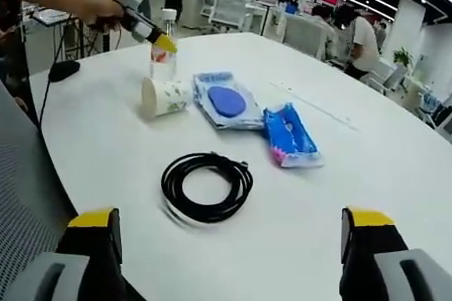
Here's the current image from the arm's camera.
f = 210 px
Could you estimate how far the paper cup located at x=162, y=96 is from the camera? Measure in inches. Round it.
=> About 14 in.
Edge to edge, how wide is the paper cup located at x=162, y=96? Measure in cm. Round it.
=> About 6 cm.
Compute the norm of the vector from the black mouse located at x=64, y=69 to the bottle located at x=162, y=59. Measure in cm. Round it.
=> About 29 cm.
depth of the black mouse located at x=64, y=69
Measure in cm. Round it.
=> About 42 cm.
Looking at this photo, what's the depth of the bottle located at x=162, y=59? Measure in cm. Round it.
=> About 42 cm.
